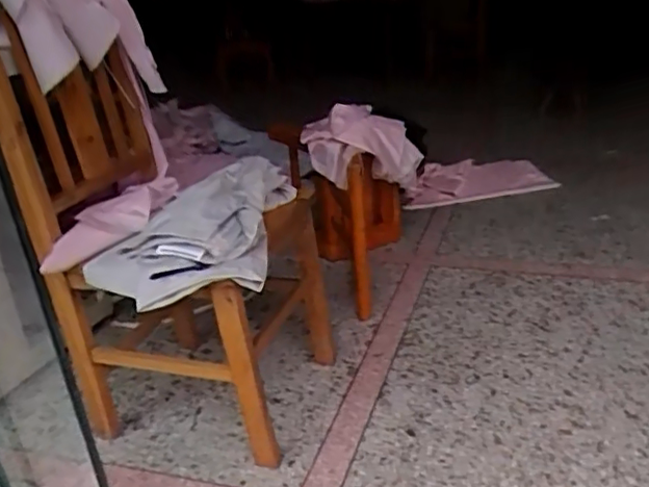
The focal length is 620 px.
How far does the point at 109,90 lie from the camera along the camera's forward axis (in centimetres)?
123.2

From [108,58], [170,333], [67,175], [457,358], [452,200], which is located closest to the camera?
[67,175]

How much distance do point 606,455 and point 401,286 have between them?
0.667m

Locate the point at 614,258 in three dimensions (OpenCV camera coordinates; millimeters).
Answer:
(774, 40, 1612)

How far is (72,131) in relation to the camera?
3.633 ft

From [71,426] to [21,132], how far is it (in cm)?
56.9

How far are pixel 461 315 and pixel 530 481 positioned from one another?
0.496m

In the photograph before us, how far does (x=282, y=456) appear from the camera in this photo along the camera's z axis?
1147 mm

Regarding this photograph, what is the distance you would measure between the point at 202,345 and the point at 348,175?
0.531m

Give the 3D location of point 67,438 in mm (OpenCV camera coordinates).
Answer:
(-498, 379, 1241)

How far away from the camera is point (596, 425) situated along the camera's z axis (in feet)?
3.695

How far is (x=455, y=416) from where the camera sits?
1196 mm

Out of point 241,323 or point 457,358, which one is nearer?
point 241,323

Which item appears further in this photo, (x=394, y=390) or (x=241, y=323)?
(x=394, y=390)

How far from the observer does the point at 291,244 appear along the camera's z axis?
1268 millimetres

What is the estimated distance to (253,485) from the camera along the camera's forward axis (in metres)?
1.098

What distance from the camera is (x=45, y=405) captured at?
126.3 cm

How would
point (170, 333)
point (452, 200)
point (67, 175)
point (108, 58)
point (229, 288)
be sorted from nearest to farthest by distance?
point (229, 288) → point (67, 175) → point (108, 58) → point (170, 333) → point (452, 200)

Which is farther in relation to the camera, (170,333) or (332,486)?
(170,333)

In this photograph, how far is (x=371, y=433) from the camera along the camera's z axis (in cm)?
117.5

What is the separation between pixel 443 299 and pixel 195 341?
61.2 centimetres

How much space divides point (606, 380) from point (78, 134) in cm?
111.4

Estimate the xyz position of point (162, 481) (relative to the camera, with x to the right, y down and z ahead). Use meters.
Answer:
(-0.288, 0.425, 1.130)
